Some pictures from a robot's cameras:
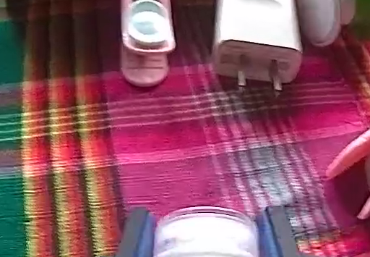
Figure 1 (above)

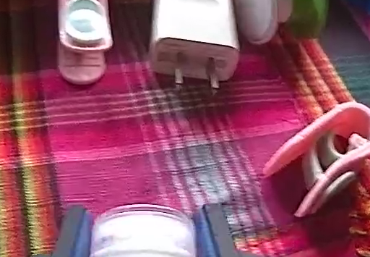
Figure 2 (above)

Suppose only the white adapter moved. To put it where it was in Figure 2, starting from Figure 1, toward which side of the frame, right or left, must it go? left
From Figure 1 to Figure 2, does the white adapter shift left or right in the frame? left
